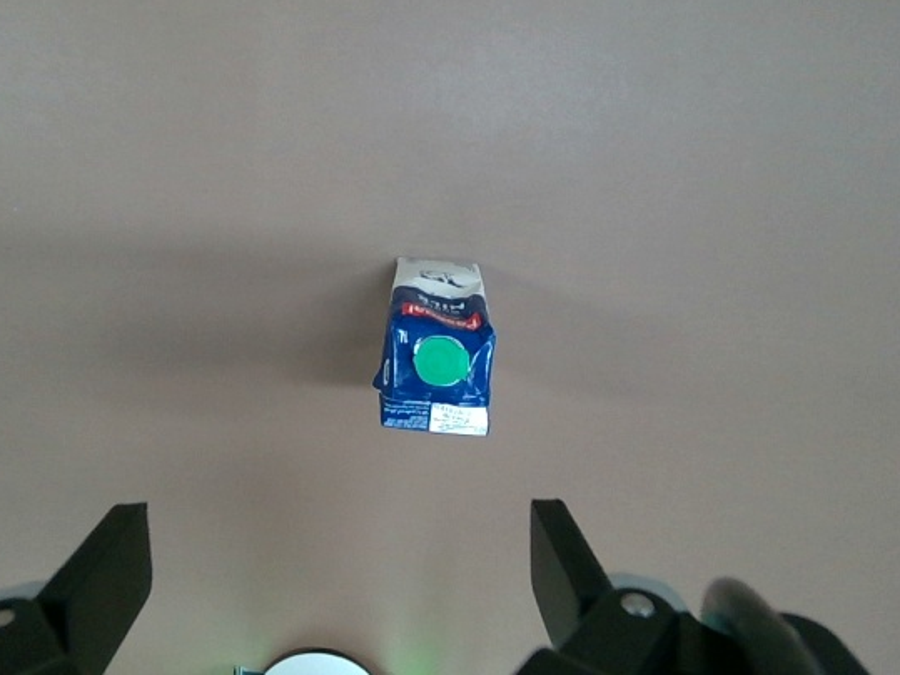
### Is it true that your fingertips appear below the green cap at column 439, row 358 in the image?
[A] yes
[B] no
[A] yes

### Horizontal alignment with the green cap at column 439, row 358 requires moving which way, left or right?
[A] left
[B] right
[B] right

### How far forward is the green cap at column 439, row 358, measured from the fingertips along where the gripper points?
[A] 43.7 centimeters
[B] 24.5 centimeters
[B] 24.5 centimeters

